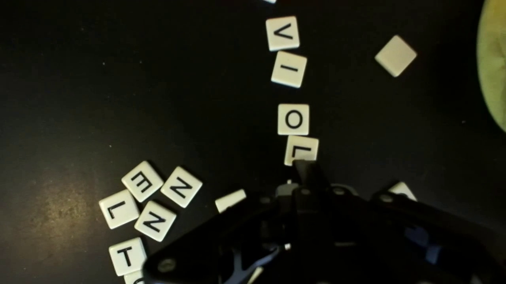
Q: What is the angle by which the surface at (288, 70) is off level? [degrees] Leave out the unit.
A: 1
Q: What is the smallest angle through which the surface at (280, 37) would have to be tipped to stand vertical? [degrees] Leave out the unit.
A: 90
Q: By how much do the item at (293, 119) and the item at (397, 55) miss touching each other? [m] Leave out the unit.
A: 0.050
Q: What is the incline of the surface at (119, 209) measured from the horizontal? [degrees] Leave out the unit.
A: 1
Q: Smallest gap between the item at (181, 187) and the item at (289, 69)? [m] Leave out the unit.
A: 0.074
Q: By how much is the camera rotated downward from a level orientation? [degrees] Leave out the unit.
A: 89
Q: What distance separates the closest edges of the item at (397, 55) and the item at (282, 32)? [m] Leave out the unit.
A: 0.047
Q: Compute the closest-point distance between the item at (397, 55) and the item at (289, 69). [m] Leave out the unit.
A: 0.042
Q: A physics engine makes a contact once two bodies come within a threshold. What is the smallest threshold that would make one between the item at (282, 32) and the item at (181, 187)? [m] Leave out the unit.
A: 0.089
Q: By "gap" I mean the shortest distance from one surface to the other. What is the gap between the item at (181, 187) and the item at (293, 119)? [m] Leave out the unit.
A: 0.055
